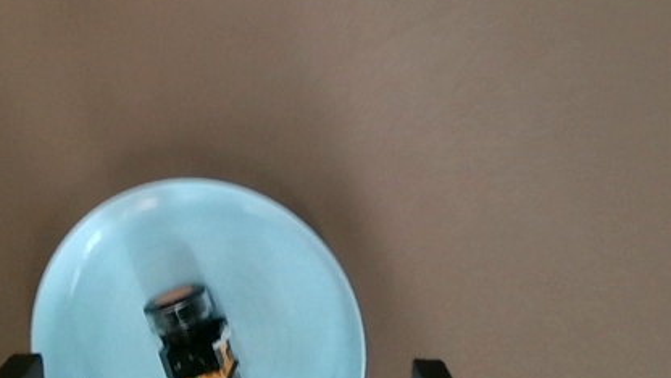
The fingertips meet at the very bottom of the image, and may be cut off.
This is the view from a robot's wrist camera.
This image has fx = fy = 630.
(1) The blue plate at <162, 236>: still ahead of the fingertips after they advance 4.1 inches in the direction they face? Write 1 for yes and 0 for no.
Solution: 1
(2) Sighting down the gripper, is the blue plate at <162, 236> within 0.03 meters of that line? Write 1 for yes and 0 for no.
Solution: 0
